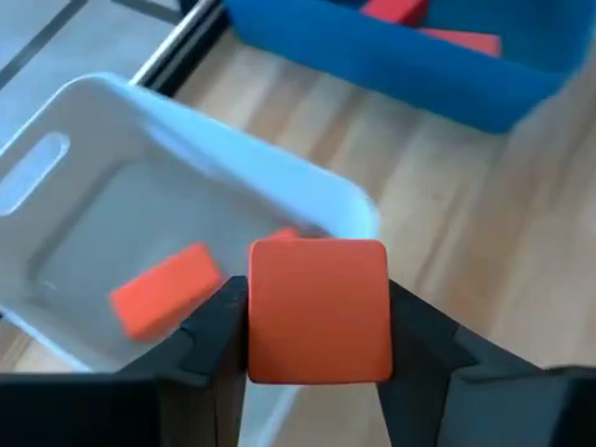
Ranking the orange-red block at 318,311 and the white bin at 109,150 by depth, the farther comes out as the white bin.
The segment joining the white bin at 109,150 and the orange-red block at 318,311 has a length of 0.234 m.
The point at 577,312 appears at a camera distance of 0.245 m.
From the lens, the point at 216,113 is about 0.309 m away.
The picture puts the point at 257,209 at a depth of 0.264 m.
